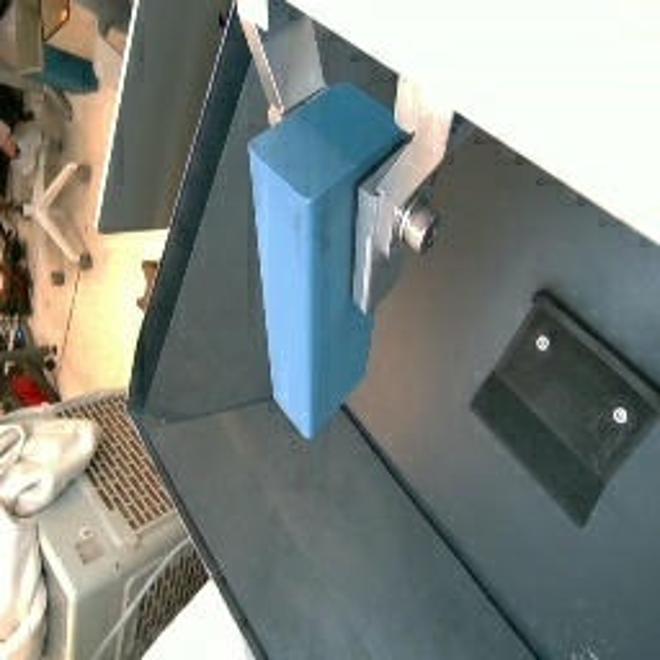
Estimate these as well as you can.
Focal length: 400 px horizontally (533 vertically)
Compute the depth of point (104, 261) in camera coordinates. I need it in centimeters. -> 215
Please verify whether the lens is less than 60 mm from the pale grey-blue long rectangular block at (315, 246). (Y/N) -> N
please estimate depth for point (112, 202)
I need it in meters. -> 0.41
